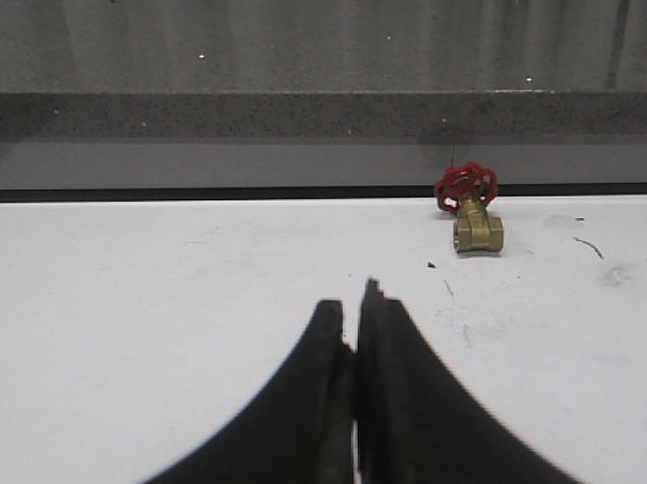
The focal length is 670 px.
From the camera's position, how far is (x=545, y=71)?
0.586 metres

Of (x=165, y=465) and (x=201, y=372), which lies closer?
(x=165, y=465)

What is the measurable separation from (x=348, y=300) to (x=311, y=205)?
14.6cm

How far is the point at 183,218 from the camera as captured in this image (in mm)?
553

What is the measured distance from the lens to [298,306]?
0.443 m

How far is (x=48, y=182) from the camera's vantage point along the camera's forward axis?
1.932 feet

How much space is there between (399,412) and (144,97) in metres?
0.505

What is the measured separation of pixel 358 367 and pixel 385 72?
1.645 feet

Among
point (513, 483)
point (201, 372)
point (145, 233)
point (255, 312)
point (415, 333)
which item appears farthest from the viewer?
point (145, 233)

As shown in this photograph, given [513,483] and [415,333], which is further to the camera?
[415,333]

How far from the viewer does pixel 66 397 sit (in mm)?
376

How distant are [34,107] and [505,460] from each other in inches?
21.87

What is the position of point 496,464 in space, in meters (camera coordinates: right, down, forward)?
(0.018, 0.023, 0.071)

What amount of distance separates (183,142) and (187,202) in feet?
0.170

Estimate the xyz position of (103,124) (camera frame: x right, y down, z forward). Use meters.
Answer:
(-0.180, -0.097, 0.557)

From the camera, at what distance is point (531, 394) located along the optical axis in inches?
14.43

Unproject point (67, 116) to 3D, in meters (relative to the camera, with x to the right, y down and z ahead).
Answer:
(-0.207, -0.102, 0.554)

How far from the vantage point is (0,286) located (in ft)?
1.542

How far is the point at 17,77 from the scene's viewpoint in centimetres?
58.2

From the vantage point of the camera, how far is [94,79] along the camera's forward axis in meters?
0.572

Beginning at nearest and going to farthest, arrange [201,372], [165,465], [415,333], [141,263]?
[415,333] → [165,465] → [201,372] → [141,263]

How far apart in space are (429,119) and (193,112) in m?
0.195

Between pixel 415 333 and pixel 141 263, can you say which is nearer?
pixel 415 333
